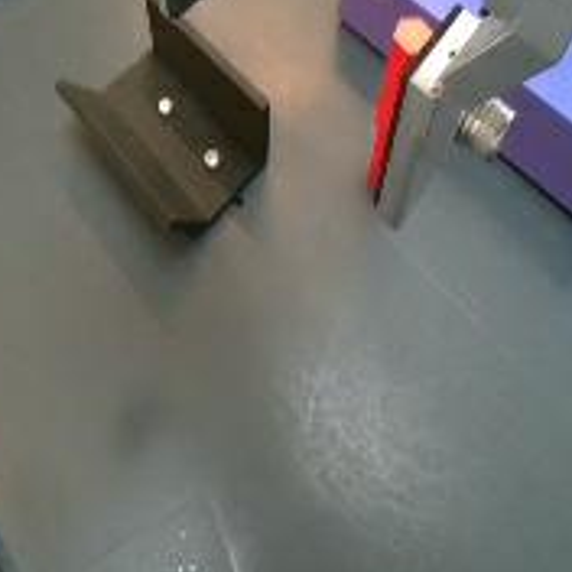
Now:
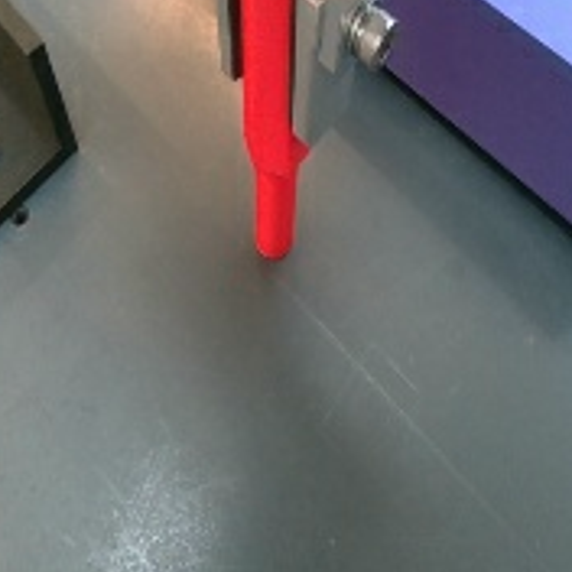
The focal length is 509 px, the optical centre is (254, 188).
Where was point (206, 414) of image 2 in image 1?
[359, 312]
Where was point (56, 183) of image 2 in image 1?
[258, 182]
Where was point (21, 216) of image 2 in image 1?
[239, 200]
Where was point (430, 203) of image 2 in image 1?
[485, 200]
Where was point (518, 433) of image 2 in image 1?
[539, 330]
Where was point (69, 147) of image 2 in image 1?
[264, 161]
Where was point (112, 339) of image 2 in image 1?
[301, 270]
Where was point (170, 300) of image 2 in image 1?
[333, 251]
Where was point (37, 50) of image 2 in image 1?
[266, 106]
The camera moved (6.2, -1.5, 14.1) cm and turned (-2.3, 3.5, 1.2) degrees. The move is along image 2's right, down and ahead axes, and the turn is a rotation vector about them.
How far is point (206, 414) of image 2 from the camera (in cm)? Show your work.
In image 1: (359, 312)
Lens distortion: small, but non-square pixels can throw off triangulation
Depth ≈ 17.4 cm
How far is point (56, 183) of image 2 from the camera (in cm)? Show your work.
In image 1: (258, 182)
Lens distortion: small
Corrected for the turn = (258, 182) rotated by (2.3, -3.5, -1.2) degrees = (227, 162)
Shift in x = 227 − 56 = 171 px
Pixels from centre = 227 − 254 = -27 px
Depth = (focal length × move right − pixels from centre × move ahead) ÷ shift = (509 × 6.2 − (-27) × 14.1) ÷ 171 = (3155.8 − (-380.7)) ÷ 171 = 3536.5 ÷ 171 = 20.7 cm
